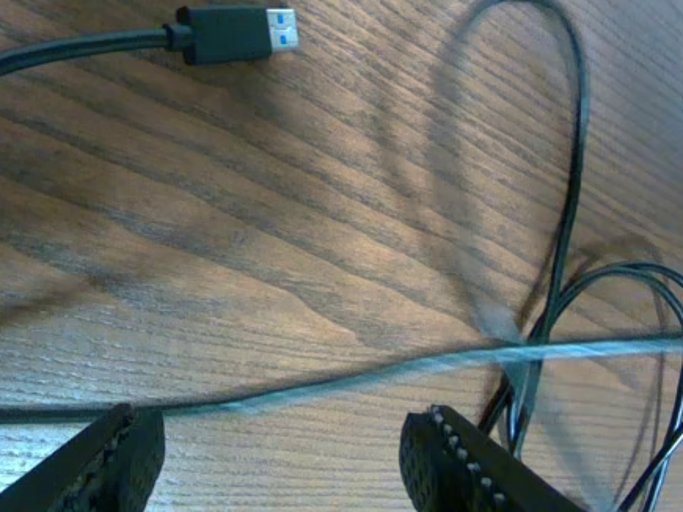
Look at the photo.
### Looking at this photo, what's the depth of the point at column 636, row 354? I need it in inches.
11.6 inches

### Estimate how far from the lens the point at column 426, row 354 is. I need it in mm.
208 millimetres

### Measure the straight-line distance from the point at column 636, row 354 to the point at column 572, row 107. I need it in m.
0.142 metres

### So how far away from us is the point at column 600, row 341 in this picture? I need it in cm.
27.5 centimetres

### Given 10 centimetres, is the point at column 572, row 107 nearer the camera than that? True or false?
false

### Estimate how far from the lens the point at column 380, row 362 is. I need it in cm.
19.6 centimetres

